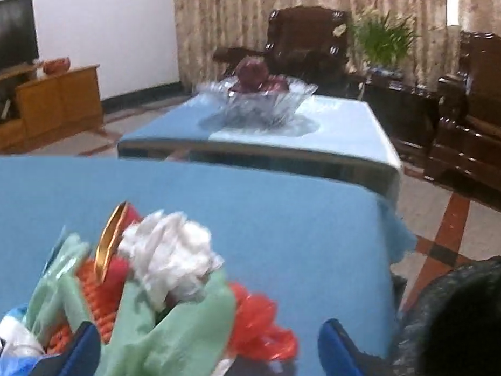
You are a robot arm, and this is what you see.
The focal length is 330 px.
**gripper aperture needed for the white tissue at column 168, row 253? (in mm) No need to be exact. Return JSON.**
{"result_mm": 51}

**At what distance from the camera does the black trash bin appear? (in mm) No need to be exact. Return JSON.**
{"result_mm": 228}

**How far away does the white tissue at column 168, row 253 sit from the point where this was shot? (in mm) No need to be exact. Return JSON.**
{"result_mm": 187}

